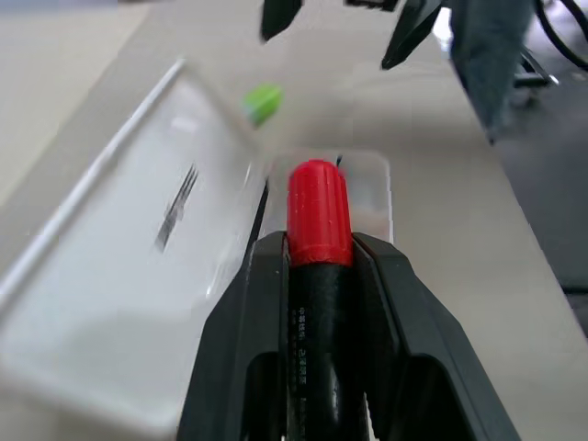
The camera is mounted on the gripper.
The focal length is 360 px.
Q1. quick q: the red marker @ (318, 212) farther from cam than the surface at (27, 328)? (yes/no)
A1. No

Q2. What is the distance between the camera and the surface at (178, 189)? [centimetres] Round it. Tell me briefly.
A2. Somewhere near 19 centimetres.

Q3. If you stretched a string from the red marker @ (318, 212) straight to the surface at (43, 157), how long would it be? [centimetres] Round it. Tell me briefly.
A3. About 33 centimetres, straight-line.

Q4. Is the surface at (43, 157) located more distant from the camera compared to the surface at (532, 264)? (yes/no)
A4. Yes

Q5. What's farther from the viewpoint: the surface at (144, 230) or the surface at (261, 212)? Tell me briefly.
A5. The surface at (261, 212) is the farther one.

Q6. Estimate the camera's range to the surface at (151, 191). [centimetres] Round it. Tell me briefly.
A6. Around 17 centimetres.

